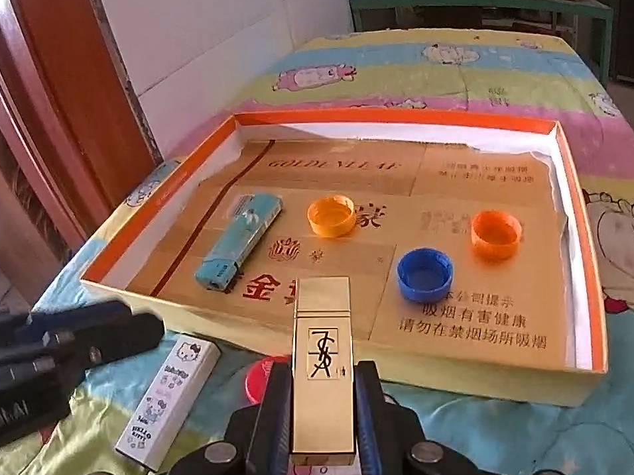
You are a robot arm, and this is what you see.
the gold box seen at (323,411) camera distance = 10.6 cm
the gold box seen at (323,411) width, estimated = 1.7 cm
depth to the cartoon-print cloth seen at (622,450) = 13.5 cm
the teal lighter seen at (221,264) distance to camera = 24.9 cm
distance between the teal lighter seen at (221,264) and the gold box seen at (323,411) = 16.3 cm
